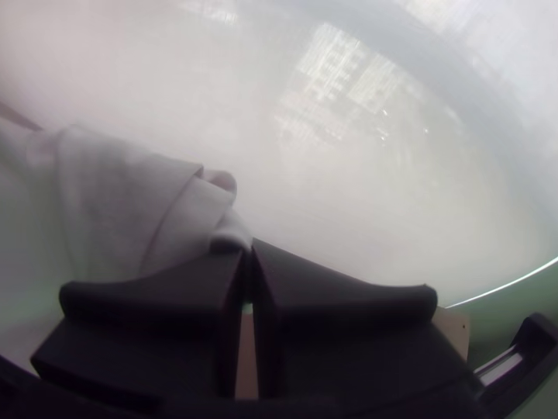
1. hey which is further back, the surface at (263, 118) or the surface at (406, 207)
The surface at (406, 207), I'd say.
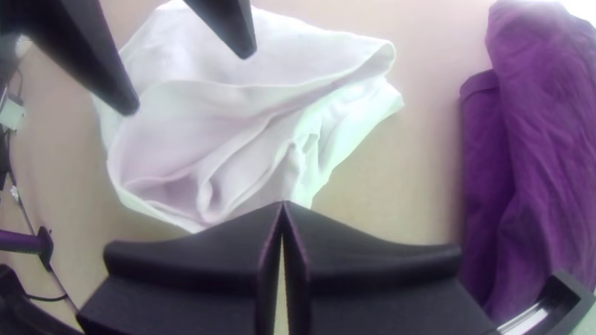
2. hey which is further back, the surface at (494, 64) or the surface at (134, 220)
The surface at (134, 220), I'd say.
